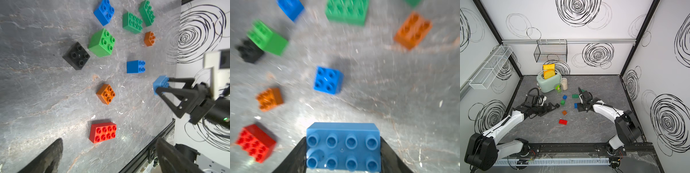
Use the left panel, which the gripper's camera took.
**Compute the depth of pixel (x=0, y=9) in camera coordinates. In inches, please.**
4.2 inches

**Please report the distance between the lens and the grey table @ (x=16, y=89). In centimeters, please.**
12.0 centimeters

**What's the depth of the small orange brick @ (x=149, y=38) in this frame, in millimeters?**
336 millimeters

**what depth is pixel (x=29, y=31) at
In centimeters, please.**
12.6 centimeters

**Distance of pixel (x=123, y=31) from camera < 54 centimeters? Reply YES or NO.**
YES

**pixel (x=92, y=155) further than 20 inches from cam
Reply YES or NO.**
NO

